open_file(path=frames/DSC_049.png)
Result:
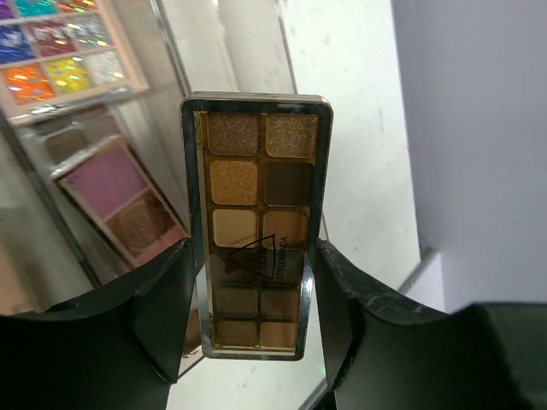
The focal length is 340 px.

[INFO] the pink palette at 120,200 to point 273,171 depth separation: 72 mm
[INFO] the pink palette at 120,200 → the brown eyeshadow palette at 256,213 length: 105 mm
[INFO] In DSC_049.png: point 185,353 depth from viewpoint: 220 mm
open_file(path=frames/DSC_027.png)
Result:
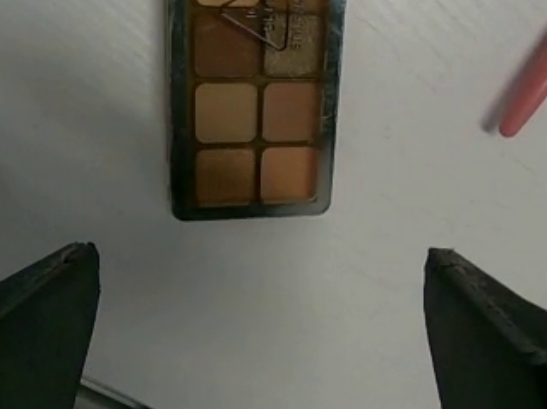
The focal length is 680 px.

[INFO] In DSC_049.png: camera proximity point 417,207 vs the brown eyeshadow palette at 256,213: the brown eyeshadow palette at 256,213
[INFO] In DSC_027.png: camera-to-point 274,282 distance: 241 mm
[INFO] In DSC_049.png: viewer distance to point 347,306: 82 mm
